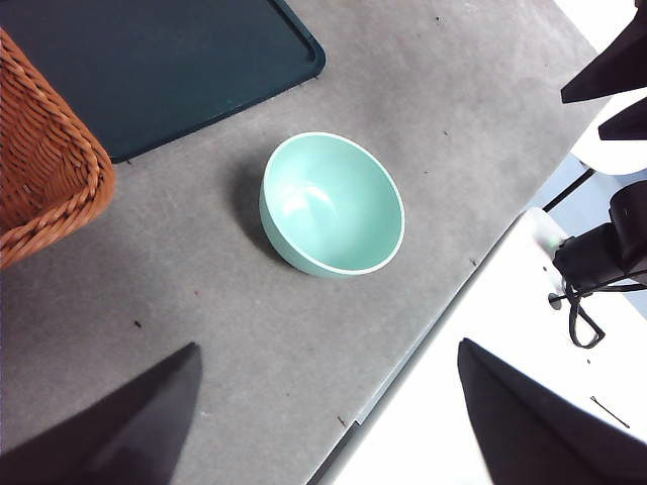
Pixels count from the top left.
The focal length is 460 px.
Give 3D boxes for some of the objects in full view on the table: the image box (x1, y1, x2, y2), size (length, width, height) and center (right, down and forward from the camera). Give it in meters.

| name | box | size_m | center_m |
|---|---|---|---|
| mint green bowl | [260, 132, 404, 277] | [0.120, 0.116, 0.051] | [0.001, -0.025, 0.375] |

